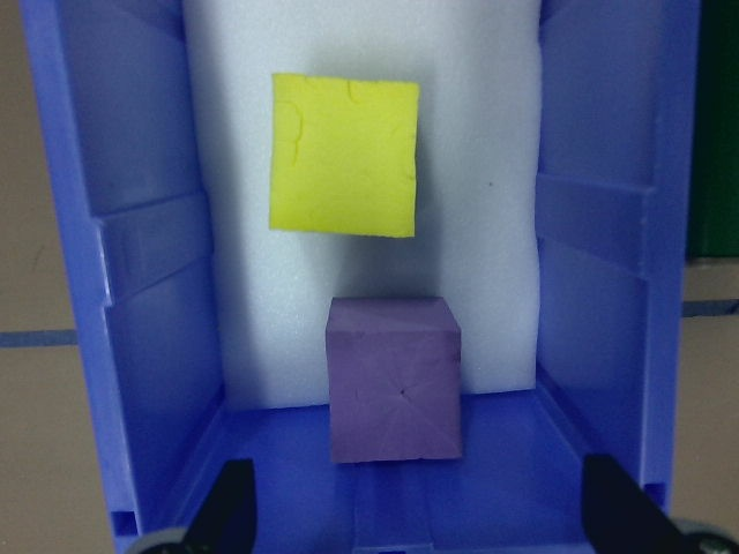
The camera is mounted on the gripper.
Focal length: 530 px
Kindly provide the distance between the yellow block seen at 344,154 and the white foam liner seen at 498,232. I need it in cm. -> Approximately 10.1 centimeters.
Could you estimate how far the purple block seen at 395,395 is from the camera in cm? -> Approximately 23.1 centimeters.
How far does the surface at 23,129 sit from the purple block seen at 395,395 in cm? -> Approximately 25.4 centimeters.
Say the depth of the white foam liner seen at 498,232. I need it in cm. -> Approximately 28.0 centimeters.
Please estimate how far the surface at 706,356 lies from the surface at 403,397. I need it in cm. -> Approximately 21.4 centimeters.
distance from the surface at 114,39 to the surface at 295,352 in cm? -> Approximately 16.9 centimeters.
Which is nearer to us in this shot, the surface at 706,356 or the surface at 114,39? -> The surface at 114,39.
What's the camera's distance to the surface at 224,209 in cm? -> Approximately 27.7 centimeters.
